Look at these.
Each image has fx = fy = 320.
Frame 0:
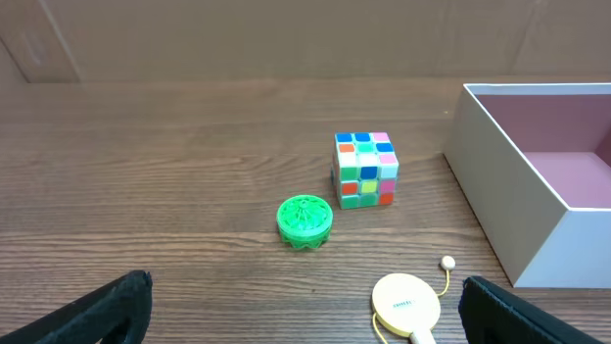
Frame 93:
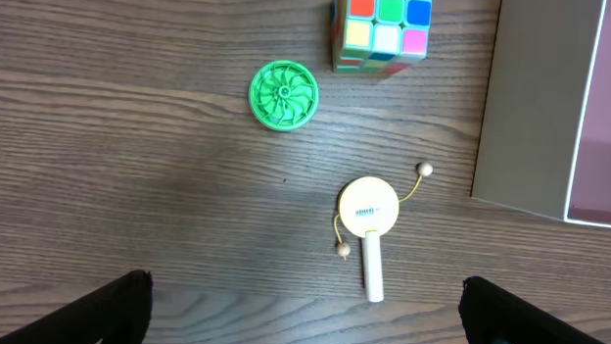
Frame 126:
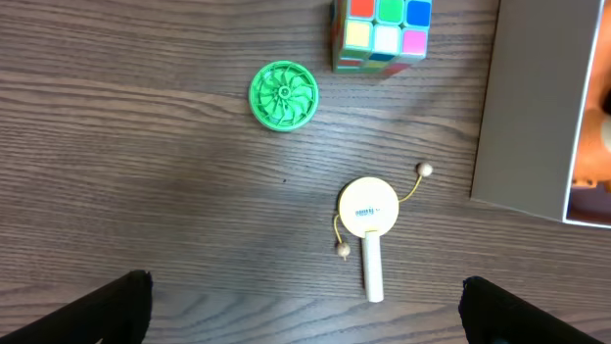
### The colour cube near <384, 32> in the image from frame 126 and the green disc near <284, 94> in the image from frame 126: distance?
8.0 centimetres

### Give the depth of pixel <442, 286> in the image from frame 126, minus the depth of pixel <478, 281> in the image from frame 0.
19.6 centimetres

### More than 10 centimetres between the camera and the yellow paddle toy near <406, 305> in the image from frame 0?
yes

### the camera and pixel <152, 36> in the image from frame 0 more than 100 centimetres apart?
no

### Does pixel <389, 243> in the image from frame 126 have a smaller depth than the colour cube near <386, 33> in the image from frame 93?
no

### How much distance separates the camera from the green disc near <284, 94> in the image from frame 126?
23.4 centimetres

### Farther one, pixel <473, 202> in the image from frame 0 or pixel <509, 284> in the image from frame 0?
pixel <473, 202> in the image from frame 0

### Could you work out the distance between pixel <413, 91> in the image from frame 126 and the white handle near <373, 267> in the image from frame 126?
15.1 centimetres

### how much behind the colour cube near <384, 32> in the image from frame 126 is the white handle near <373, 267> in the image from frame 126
5.7 centimetres

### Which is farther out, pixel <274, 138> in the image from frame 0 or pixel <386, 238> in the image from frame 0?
pixel <274, 138> in the image from frame 0

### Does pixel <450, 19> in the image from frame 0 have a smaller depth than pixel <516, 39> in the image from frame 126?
no

